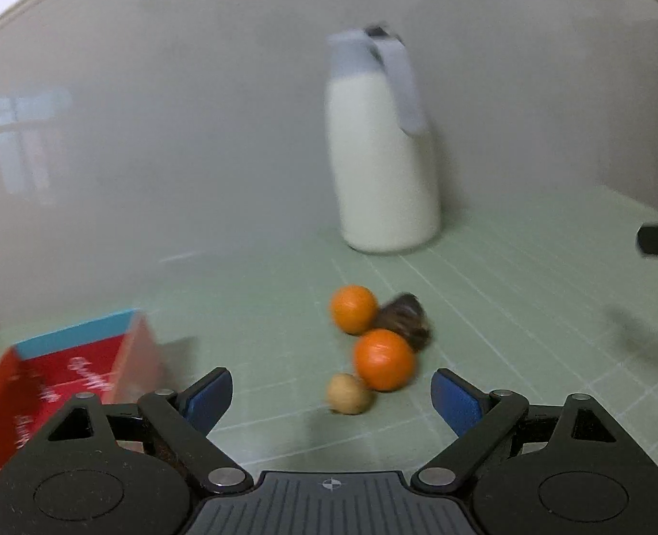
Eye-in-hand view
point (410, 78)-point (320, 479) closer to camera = point (320, 479)
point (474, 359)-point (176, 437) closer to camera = point (176, 437)
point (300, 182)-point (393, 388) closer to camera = point (393, 388)
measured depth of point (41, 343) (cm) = 25.8
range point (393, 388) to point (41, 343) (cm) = 32.4
